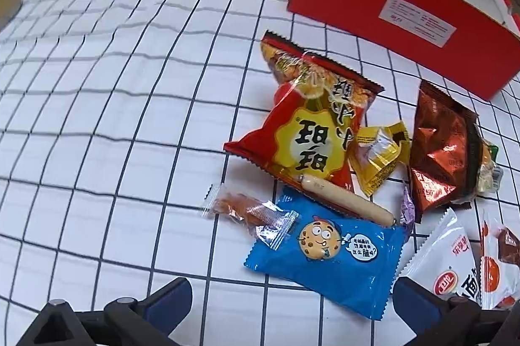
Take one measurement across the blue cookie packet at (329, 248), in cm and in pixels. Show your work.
Physical size: about 5.3 cm
Opposite edges: (313, 290), (343, 216)
Size in pixels = sqrt((343 - 313)^2 + (290 - 216)^2) = 80 px
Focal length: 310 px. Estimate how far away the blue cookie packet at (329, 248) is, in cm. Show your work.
Distance = focal length * physical size / size in pixels = 310 * 5.3 / 80 = 20.5 cm
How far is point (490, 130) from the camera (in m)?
0.317
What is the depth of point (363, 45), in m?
0.320
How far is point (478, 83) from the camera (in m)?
0.318
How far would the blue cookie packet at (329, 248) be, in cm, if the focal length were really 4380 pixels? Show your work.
Distance = focal length * physical size / size in pixels = 4380 * 5.3 / 80 = 290.2 cm
